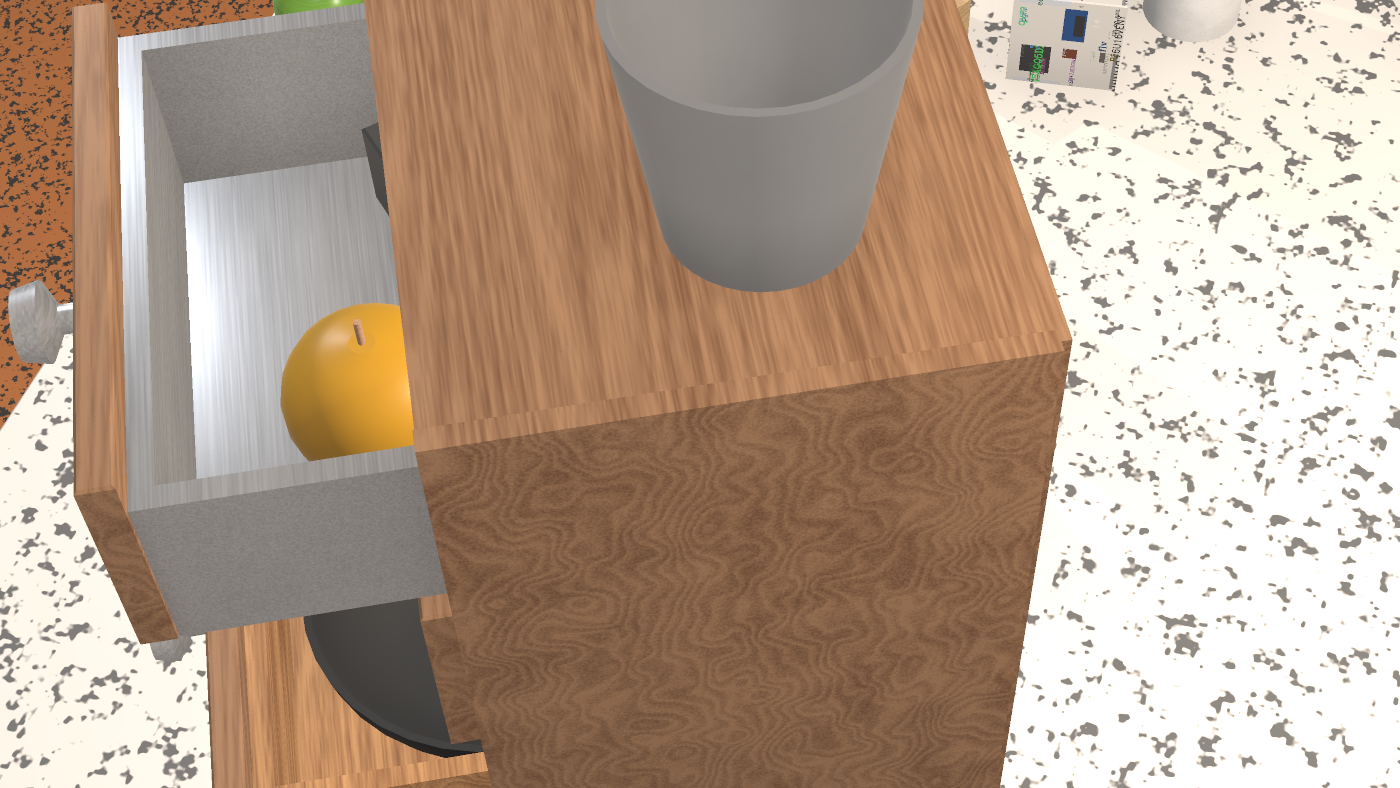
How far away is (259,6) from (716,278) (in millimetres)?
2029

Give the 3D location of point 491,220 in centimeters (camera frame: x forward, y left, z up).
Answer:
(68.7, 6.4, 5.3)

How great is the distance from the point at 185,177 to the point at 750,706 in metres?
0.282

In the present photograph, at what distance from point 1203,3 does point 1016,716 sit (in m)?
0.498

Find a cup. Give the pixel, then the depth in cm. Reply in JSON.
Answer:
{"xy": [760, 164], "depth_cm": 60.7}

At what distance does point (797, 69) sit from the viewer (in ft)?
2.229

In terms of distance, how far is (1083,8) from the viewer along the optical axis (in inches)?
52.62

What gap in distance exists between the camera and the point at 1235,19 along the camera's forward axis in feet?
4.634

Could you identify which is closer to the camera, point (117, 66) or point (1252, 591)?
point (117, 66)

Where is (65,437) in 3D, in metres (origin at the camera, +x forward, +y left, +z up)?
(1.252, 0.353, -0.024)

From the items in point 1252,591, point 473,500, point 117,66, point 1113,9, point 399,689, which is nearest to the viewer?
point 473,500

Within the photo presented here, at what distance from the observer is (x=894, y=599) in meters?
0.743

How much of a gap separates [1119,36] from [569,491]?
783 millimetres

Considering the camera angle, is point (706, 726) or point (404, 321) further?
point (706, 726)

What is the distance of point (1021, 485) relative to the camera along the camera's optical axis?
2.302ft

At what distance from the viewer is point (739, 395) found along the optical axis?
2.110ft

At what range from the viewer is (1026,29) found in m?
1.358

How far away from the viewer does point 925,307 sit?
2.169 feet
